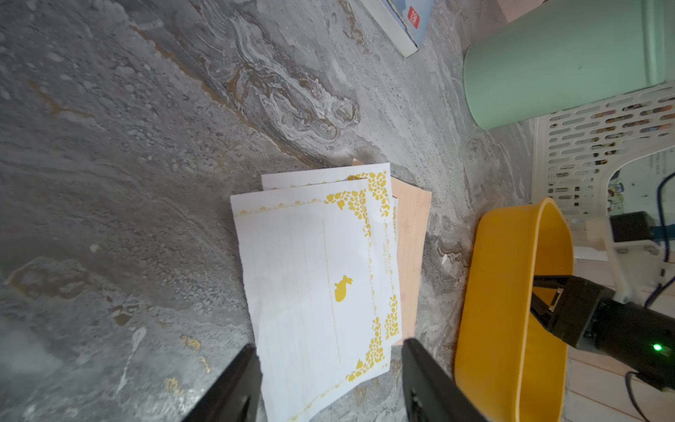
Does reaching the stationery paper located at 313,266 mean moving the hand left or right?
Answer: left
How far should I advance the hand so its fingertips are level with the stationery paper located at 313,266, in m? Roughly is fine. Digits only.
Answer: 0.06
